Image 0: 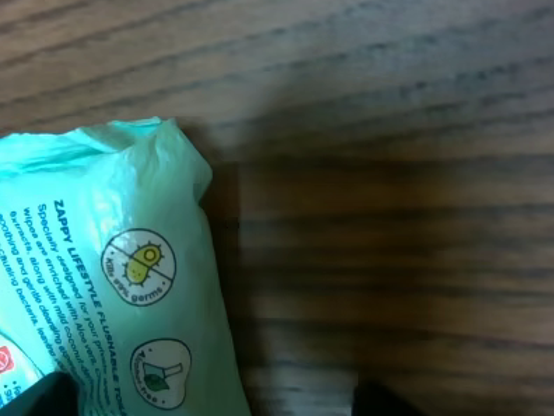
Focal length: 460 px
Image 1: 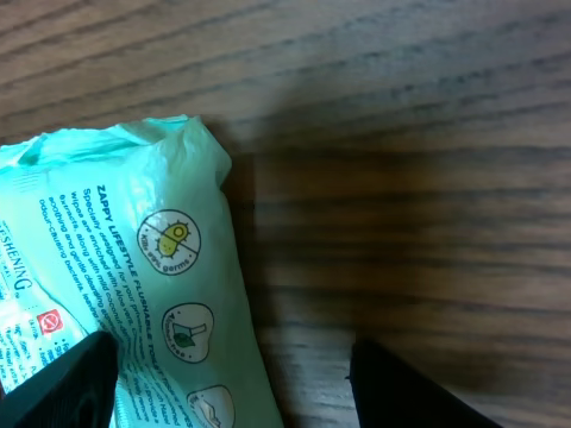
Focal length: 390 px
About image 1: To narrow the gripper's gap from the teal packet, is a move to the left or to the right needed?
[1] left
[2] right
1
